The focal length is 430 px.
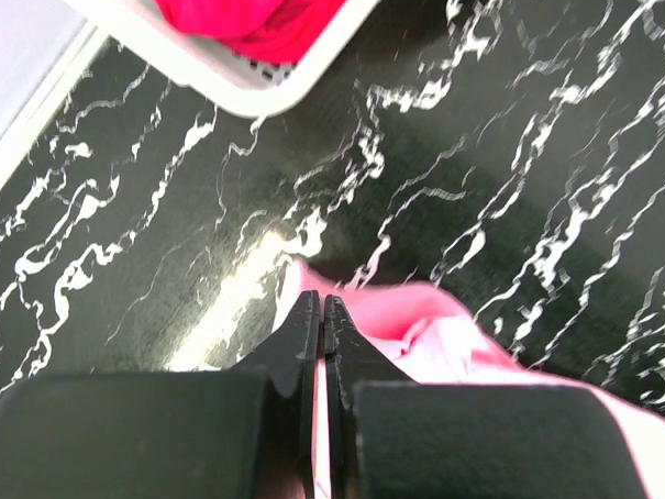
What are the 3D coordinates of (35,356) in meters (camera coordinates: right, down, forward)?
(-0.252, 0.091, 0.358)

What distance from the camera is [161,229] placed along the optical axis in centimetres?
35.2

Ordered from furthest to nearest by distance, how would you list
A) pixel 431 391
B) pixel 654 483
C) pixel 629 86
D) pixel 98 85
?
pixel 98 85 → pixel 629 86 → pixel 654 483 → pixel 431 391

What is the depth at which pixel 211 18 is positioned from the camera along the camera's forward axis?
0.962 ft

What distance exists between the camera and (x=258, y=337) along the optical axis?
34.6 cm

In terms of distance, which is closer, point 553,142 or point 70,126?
point 553,142

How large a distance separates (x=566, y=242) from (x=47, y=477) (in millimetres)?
364

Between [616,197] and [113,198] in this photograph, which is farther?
[113,198]

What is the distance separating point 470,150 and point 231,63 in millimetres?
201

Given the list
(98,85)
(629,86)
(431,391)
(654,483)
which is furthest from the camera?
(98,85)

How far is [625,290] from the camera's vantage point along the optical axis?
32.8 centimetres

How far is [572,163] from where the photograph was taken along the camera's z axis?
1.090 ft

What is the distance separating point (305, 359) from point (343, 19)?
21.3 cm

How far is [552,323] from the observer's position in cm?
33.1

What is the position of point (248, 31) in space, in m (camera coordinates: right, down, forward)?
(-0.059, -0.155, 0.303)

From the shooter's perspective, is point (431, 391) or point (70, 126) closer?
point (431, 391)

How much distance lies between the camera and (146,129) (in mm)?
354

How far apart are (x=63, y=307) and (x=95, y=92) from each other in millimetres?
183

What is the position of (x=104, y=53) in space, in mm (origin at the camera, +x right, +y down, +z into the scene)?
(-192, -165, 357)

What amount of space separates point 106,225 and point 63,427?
14.42 inches

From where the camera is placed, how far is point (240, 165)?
349mm

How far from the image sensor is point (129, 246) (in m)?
0.35

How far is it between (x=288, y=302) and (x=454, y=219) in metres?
0.15
